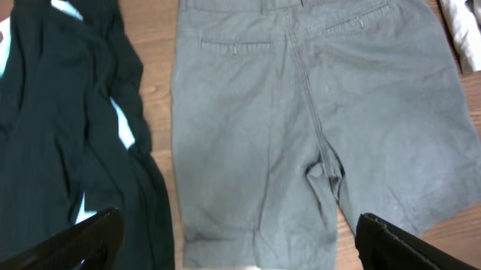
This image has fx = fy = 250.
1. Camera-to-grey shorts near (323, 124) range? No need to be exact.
461mm
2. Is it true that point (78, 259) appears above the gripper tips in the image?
no
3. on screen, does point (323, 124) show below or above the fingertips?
above
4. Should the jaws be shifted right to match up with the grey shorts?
yes
